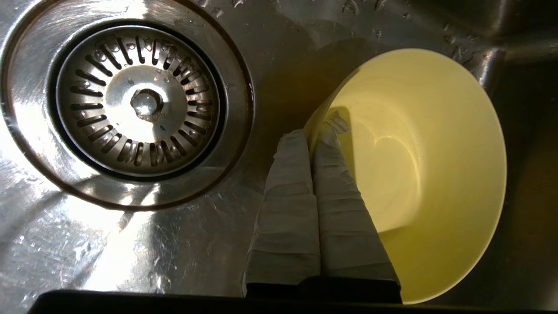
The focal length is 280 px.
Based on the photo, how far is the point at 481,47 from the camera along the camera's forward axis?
231 millimetres

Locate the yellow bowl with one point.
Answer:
(427, 175)

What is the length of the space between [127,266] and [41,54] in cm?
13.0

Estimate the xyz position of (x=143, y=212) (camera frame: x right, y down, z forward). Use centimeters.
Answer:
(-8.7, 3.5, 17.9)

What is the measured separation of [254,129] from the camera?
189 mm

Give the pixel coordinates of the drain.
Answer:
(140, 104)

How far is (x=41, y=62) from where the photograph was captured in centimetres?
14.1

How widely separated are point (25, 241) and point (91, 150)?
2.63 inches

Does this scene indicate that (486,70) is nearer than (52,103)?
No

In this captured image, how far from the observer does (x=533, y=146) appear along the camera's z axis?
7.86 inches

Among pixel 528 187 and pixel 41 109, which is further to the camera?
pixel 528 187

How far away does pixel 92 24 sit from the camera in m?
0.145

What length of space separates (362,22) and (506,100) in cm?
13.1

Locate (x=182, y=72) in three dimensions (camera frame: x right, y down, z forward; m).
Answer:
(-0.058, -0.050, 0.166)

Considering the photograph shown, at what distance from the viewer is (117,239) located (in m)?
0.173

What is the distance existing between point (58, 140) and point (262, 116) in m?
0.116

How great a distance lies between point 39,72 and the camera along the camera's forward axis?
0.142 meters

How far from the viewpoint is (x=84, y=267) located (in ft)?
0.566
